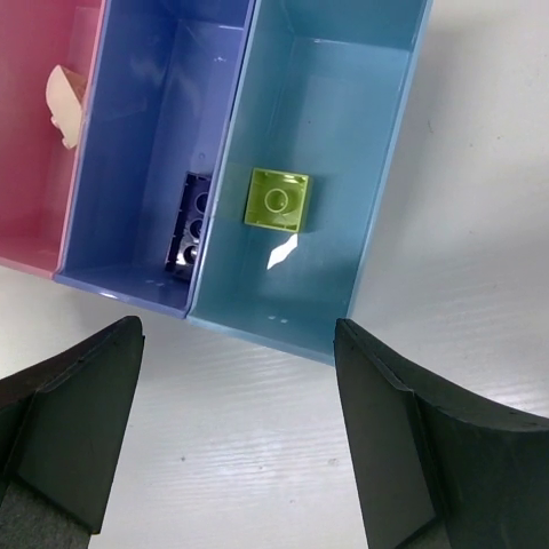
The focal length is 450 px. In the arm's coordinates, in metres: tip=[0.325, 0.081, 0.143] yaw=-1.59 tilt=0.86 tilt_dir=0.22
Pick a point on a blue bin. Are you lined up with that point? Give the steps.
Blue bin: at (328, 65)
Where the gripper would land if lowered vertically: (303, 295)
Gap right in the image ≈ 0.015 m
Gap up in the image ≈ 0.133 m
Image right, in the arm's axes = (cos(yaw), sin(yaw)) = (cos(-1.59), sin(-1.59)) = (-0.019, -1.000)
Image up, in the arm's axes = (-sin(yaw), cos(yaw)) = (1.000, -0.019)
Move = gap right × image right + gap up × image up = 0.015 × (-0.019, -1.000) + 0.133 × (1.000, -0.019) = (0.133, -0.018) m
Target = tip + move = (0.325, 0.081) + (0.133, -0.018) = (0.458, 0.063) m
Length of the move = √(0.133² + (-0.018)²) = 0.134 m
Lined up (within 0.02 m)? 0.134 ≥ 0.02, so no
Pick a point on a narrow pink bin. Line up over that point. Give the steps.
Narrow pink bin: at (16, 165)
Where the gripper would land if lowered vertically: (303, 295)
Gap right in the image ≈ -0.174 m
Gap up in the image ≈ 0.080 m
Image right, in the arm's axes = (cos(yaw), sin(yaw)) = (cos(-1.59), sin(-1.59)) = (-0.019, -1.000)
Image up, in the arm's axes = (-sin(yaw), cos(yaw)) = (1.000, -0.019)
Move = gap right × image right + gap up × image up = -0.174 × (-0.019, -1.000) + 0.080 × (1.000, -0.019) = (0.083, 0.172) m
Target = tip + move = (0.325, 0.081) + (0.083, 0.172) = (0.408, 0.253) m
Length of the move = √(0.083² + 0.172²) = 0.191 m
Lined up before moving (within 0.02 m)? 0.191 ≥ 0.02, so no
